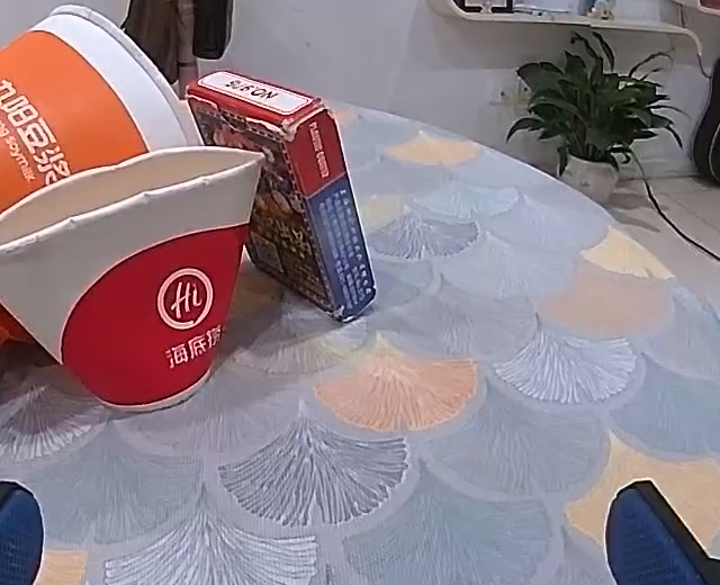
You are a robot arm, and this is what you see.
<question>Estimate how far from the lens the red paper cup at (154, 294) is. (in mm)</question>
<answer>About 179 mm from the camera.</answer>
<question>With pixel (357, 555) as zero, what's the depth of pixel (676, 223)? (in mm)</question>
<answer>It's 1887 mm deeper.</answer>
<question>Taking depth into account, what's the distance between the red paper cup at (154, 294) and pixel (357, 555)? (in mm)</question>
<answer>My estimate is 88 mm.</answer>
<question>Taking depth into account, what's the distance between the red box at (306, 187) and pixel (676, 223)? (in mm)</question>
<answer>approx 2143 mm</answer>
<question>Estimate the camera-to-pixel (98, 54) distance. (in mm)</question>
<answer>Estimated at 179 mm.</answer>
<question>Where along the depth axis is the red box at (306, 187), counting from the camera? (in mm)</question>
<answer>194 mm from the camera.</answer>
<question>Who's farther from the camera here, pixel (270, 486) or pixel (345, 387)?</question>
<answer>Pixel (345, 387) is deeper.</answer>
